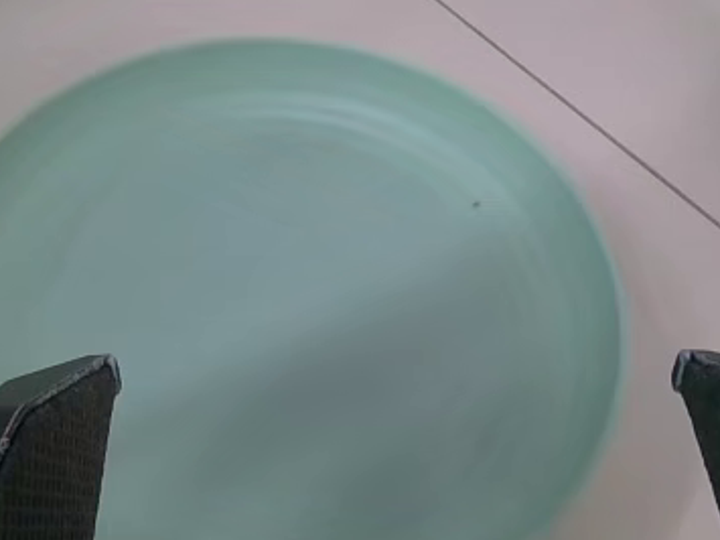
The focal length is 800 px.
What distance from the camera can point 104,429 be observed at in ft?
0.31

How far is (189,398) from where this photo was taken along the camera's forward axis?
220 mm

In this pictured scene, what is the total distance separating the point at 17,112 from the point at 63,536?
0.791 ft

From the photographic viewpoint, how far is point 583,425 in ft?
0.74

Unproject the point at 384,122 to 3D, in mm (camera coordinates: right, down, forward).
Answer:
(8, -52, 290)

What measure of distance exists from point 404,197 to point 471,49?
101mm

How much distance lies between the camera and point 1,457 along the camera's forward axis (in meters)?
0.07

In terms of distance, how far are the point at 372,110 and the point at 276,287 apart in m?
0.08

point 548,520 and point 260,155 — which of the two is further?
point 260,155

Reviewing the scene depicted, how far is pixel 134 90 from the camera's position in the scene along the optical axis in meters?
0.27

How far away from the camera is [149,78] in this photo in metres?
0.28

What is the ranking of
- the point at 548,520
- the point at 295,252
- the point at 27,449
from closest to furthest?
the point at 27,449, the point at 548,520, the point at 295,252

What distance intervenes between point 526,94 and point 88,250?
189mm

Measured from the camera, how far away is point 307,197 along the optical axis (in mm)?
275

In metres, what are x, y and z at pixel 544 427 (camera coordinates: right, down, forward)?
(0.052, 0.045, 0.228)

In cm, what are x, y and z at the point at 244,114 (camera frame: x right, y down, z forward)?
(-4.2, -5.5, 28.8)

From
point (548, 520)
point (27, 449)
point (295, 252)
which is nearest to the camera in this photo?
point (27, 449)

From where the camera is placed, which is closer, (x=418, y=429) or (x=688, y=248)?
(x=418, y=429)

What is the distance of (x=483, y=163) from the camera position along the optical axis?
0.29m

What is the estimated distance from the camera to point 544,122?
328 millimetres

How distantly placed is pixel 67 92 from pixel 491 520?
0.616 feet

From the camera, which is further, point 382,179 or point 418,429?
point 382,179
